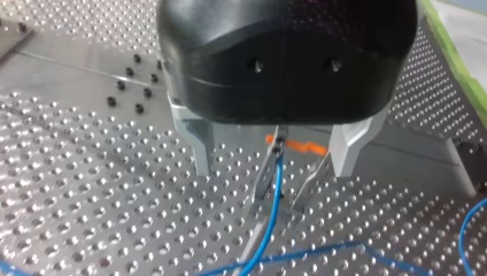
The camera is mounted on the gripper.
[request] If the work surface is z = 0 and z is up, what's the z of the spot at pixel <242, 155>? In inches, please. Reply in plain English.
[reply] Its height is 0.0 in.
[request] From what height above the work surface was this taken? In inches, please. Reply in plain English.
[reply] It's 10.7 in up.
